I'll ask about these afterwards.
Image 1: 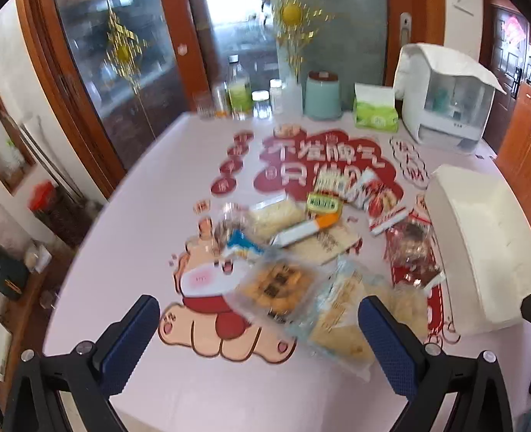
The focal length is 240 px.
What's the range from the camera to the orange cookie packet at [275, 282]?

Depth: 11.9 inches.

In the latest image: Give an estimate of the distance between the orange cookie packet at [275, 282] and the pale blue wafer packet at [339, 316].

Just about 3.7 inches.

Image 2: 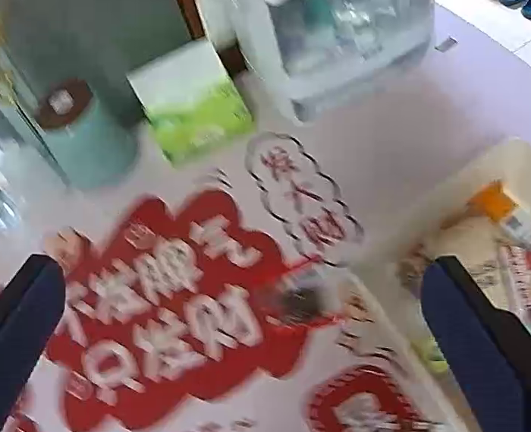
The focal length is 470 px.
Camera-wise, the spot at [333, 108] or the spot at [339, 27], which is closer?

The closer one is the spot at [339, 27].

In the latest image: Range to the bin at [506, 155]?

It's roughly 18.7 inches from the lens.

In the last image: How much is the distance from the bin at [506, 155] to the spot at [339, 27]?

It comes to 10.0 inches.

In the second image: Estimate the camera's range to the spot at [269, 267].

It's 21.5 inches away.

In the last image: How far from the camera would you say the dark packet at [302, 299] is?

20.4 inches or so.

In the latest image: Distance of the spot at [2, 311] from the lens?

3.4 inches.

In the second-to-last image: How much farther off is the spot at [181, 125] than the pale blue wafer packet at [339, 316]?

Close to 18.8 inches.

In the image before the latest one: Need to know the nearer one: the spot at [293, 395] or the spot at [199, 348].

The spot at [293, 395] is closest.

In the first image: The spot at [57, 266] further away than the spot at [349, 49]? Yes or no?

yes

